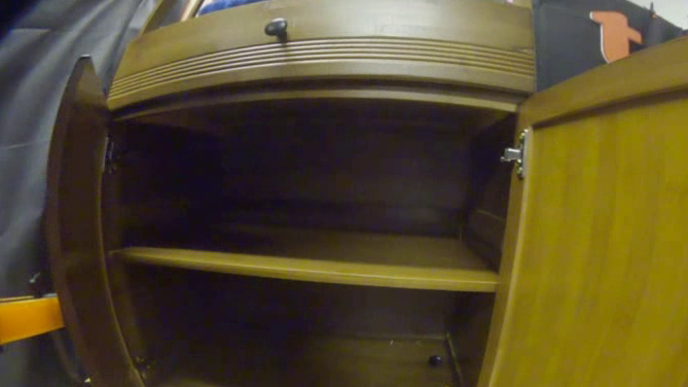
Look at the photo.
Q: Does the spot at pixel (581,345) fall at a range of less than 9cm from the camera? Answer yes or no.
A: No.
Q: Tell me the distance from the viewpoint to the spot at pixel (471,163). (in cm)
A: About 60.2cm.
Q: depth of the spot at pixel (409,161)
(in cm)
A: About 63.3cm.
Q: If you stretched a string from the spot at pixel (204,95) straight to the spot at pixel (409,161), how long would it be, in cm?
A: About 41.1cm.
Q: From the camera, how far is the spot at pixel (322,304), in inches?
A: About 27.7in.
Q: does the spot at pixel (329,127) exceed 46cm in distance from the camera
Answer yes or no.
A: Yes.
